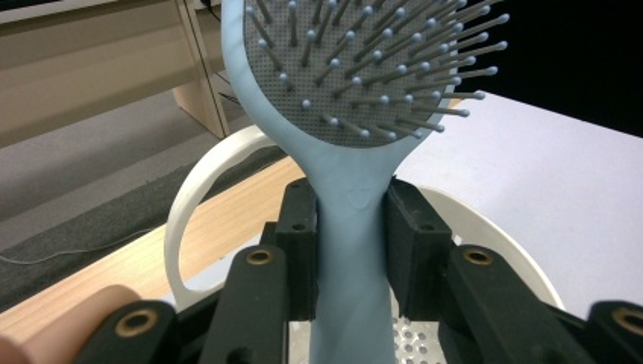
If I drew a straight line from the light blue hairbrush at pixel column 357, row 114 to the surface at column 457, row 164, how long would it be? 11 inches
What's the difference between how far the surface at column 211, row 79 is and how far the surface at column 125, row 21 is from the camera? 13 inches
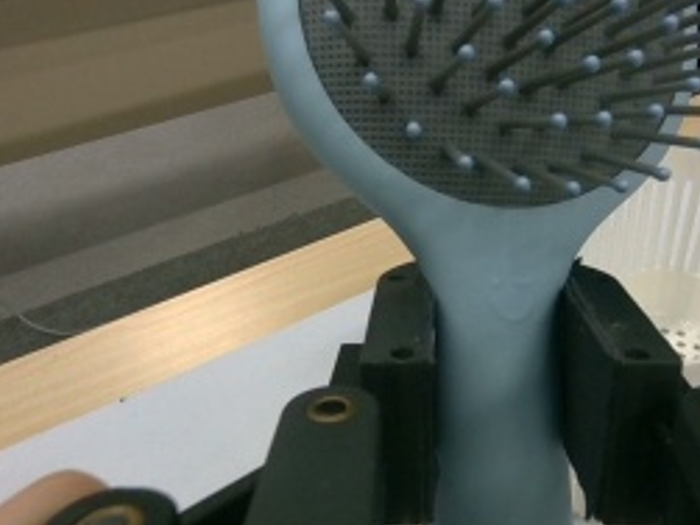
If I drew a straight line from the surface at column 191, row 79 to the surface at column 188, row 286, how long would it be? 20 inches
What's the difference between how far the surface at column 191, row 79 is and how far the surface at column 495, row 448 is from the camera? 58 inches
